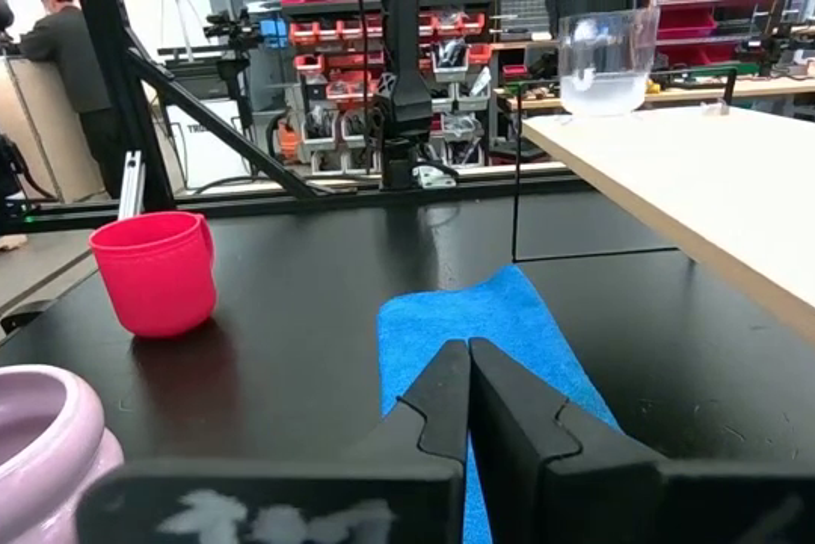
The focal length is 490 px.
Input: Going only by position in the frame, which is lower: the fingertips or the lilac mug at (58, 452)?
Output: In the frame, the lilac mug at (58, 452) appears lower than the fingertips.
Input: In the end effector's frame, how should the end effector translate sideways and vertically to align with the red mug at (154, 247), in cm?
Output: Shift 21.7 centimeters to the left and 5.8 centimeters down.
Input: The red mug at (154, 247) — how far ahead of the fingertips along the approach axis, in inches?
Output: Close to 10.6 inches.
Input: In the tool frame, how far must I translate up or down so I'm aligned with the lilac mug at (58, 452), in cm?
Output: Go 6.4 centimeters down.
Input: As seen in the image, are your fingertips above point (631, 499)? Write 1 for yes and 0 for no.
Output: 1.
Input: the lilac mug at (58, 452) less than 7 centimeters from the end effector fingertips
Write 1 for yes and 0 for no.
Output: 0
